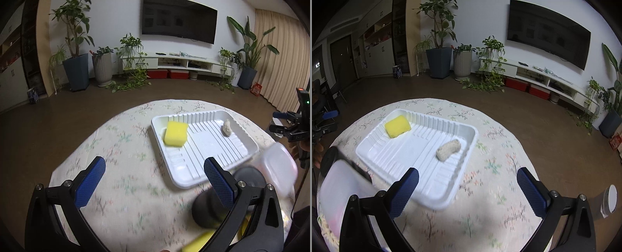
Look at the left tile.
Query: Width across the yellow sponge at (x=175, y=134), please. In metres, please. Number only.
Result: 0.058
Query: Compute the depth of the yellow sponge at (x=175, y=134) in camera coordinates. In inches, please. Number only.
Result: 10.9
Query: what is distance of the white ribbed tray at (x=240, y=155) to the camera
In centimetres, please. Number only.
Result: 25.7
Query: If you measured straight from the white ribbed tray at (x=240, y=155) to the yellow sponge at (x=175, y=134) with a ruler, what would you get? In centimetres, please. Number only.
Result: 19.5
